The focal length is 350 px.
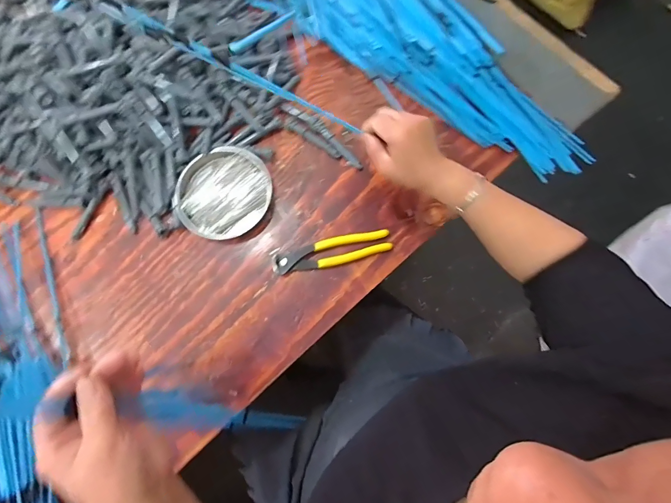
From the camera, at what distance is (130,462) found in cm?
25.2

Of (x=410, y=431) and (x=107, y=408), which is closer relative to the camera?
(x=107, y=408)

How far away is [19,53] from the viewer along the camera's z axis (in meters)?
0.52

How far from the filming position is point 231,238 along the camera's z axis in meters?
0.52

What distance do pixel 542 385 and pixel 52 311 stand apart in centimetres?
60.2

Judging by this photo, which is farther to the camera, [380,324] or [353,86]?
[380,324]

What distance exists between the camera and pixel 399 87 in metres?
0.56

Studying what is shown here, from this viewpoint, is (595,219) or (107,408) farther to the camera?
(595,219)

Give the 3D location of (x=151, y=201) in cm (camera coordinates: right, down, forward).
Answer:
(-27.2, -7.5, 52.3)

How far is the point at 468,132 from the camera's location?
0.54 m

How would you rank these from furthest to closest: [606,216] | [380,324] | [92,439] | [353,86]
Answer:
[606,216] → [380,324] → [353,86] → [92,439]

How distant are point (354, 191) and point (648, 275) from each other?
0.80m

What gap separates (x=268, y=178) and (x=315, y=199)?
0.249 ft

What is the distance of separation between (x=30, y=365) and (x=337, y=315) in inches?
16.15

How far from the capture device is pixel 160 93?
510 mm

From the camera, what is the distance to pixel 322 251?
1.656ft

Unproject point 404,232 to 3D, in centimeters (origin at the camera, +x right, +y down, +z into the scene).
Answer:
(9.9, -2.8, 51.3)

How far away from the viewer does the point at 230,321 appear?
50.3 cm

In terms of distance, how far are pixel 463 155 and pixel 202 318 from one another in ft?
1.50

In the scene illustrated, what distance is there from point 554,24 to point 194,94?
1.58 m

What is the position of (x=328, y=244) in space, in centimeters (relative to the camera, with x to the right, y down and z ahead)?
(-1.0, -1.0, 50.5)

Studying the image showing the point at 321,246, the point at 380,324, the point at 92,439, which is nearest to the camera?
the point at 92,439

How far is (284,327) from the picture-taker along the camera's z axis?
491 mm
